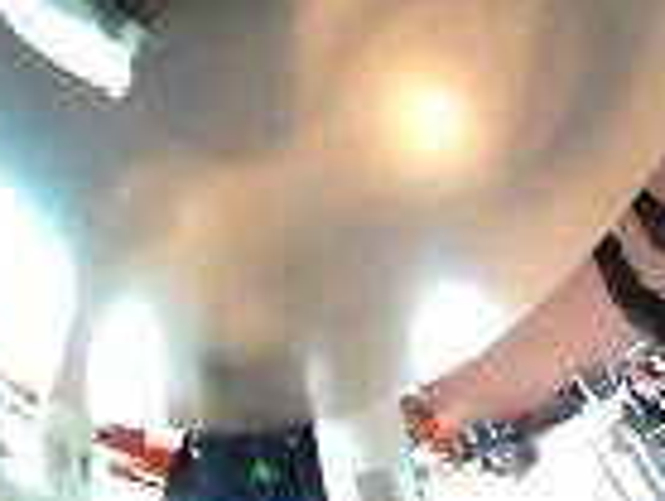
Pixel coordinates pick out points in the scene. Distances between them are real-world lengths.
**Question:** Distance from the point at column 590, row 146 to the point at column 580, row 103? Roughly is fine. Answer in a sentence.
**Answer:** The 3D distance between the point at column 580, row 103 and the point at column 590, row 146 comes to 24 millimeters.

**Question:** 200 millimeters: is the point at column 469, row 108 farther than that from the camera?
**Answer:** No

**Question:** How far back from the point at column 325, row 103 is the point at column 286, row 190 along the optical axis? Roughly is fine. Answer in a sentence.
**Answer:** Along the optical axis, the point at column 286, row 190 lies beyond the point at column 325, row 103 by 26 millimeters.

**Question:** Depth of the point at column 580, row 103 from the viewer? Roughly is fine. Answer in a sentence.
**Answer:** Looking through the camera, the point at column 580, row 103 is about 95 millimeters away.

**Question:** Would you say the point at column 575, row 296 sits under 1000 millimeters away from the camera?
**Answer:** No

**Question:** How far does the point at column 590, row 146 lie from the point of view of this shot? Roughly is fine. Answer in a sentence.
**Answer:** The point at column 590, row 146 is at a depth of 110 millimeters.

**Question:** Estimate how far from the lens the point at column 199, row 84 is. Roughly is fine. Answer in a sentence.
**Answer:** The camera's distance to the point at column 199, row 84 comes out to 93 millimeters.

